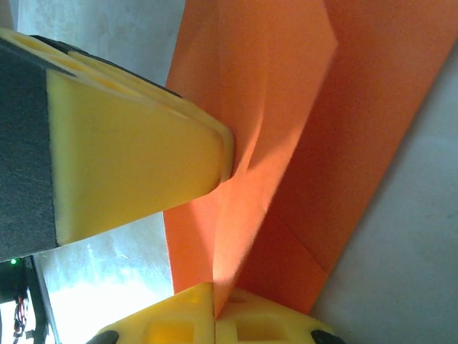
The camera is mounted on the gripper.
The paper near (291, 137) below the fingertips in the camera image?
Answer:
Nope.
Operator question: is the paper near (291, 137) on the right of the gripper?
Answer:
Yep.
